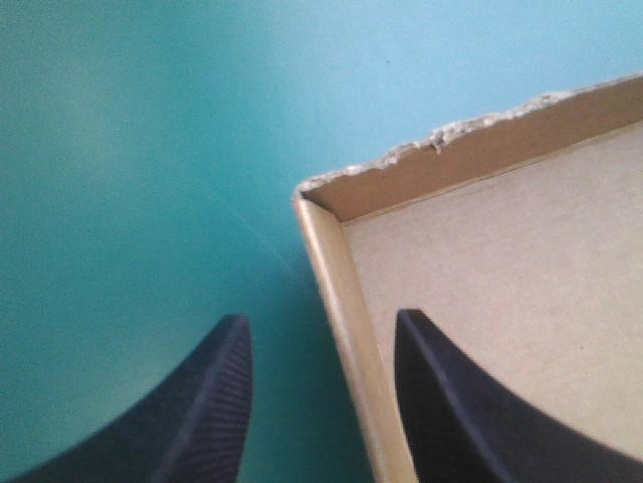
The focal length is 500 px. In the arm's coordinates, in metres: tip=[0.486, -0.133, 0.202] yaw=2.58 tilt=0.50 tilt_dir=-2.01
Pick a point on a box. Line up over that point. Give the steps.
Box: at (498, 225)
Going straight down, the gripper lands at: (338, 316)
Offset right in the picture ≈ 0.073 m
Offset up in the picture ≈ 0.039 m
Picture right, in the arm's axes = (cos(yaw), sin(yaw)) = (cos(2.58), sin(2.58)) = (-0.846, 0.533)
Picture up, in the arm's axes = (-sin(yaw), cos(yaw)) = (-0.533, -0.846)
Move = offset right × picture right + offset up × picture up = 0.073 × (-0.846, 0.533) + 0.039 × (-0.533, -0.846) = (-0.083, 0.006) m
New position = tip + move = (0.486, -0.133) + (-0.083, 0.006) = (0.403, -0.127) m
Distance to move = √((-0.083)² + 0.006²) = 0.083 m
Lined up already (within 0.02 m)? 0.083 ≥ 0.02, so no
